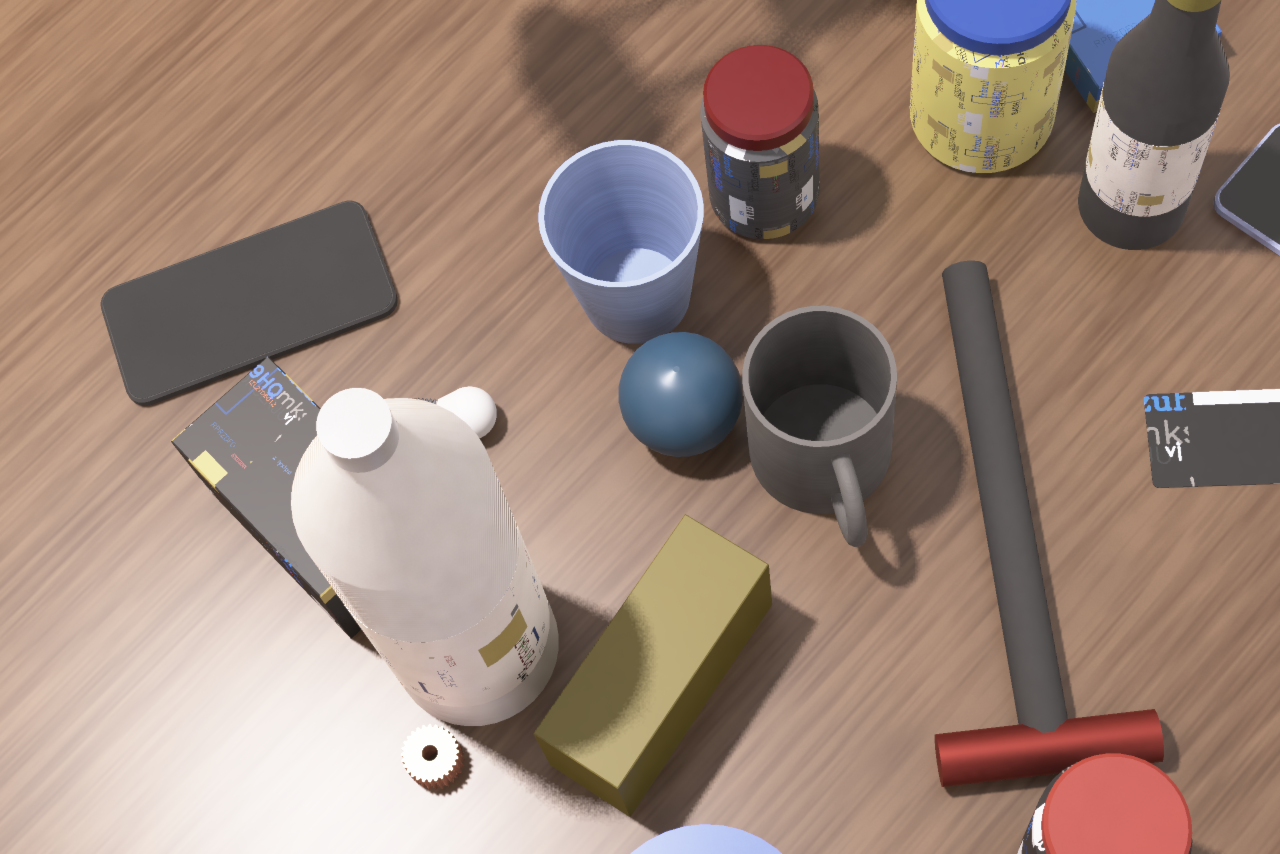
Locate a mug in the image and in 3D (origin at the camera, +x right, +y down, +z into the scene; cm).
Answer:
[821,399], at (9.9, -1.5, 114.5)

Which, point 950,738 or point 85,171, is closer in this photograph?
point 950,738

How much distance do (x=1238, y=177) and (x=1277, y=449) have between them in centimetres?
16.1

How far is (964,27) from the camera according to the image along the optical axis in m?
1.072

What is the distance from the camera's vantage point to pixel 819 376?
113.8 centimetres

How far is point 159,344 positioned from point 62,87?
0.194 metres

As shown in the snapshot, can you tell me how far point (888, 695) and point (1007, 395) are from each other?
17.3cm

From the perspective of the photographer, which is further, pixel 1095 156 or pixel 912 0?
pixel 912 0

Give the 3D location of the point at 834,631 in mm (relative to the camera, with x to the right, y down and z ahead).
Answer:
(102, 107, 1099)

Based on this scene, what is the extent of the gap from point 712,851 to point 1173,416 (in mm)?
343

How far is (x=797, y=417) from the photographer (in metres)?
1.142

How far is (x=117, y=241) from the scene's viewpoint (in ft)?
4.015

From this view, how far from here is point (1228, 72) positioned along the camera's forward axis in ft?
3.425

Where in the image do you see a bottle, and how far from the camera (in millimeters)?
[426, 555], 873 millimeters

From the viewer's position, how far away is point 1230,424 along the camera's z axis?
112.3 cm

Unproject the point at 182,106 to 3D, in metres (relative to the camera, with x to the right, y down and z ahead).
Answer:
(-0.274, -0.192, 1.255)

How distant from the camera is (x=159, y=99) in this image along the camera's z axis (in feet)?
4.128

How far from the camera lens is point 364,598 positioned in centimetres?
89.9

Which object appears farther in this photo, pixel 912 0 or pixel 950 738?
pixel 912 0
